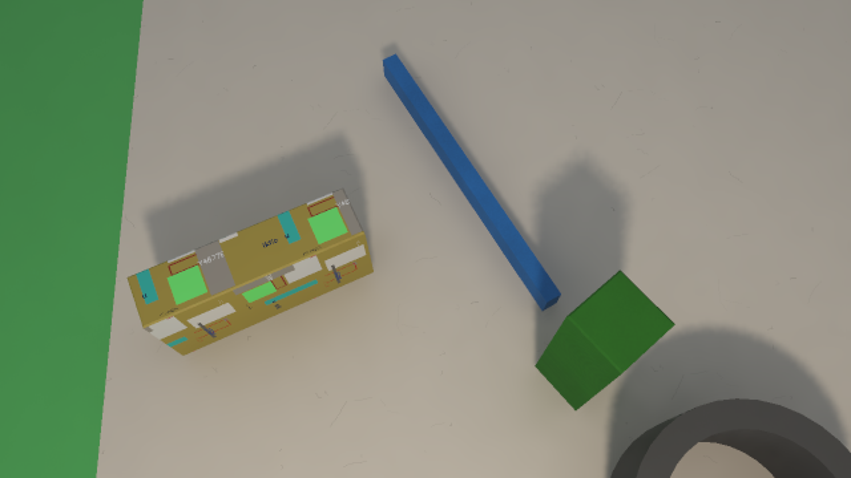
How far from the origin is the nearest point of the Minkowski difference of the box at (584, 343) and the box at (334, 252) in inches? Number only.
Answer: 3.7
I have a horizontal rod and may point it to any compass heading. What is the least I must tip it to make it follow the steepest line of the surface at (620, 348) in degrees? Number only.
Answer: 0
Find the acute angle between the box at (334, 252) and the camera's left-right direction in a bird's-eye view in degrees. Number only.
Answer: 25
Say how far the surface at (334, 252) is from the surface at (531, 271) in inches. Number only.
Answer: 3.9
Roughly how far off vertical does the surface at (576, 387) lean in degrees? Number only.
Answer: 0
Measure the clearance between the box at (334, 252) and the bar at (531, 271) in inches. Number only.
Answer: 2.4
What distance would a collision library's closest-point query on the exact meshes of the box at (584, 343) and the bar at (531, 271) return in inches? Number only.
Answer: 0.7
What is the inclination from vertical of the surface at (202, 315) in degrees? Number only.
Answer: 0
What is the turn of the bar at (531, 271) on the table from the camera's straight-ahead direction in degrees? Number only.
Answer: 29
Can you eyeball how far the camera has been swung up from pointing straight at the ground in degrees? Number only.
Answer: 22
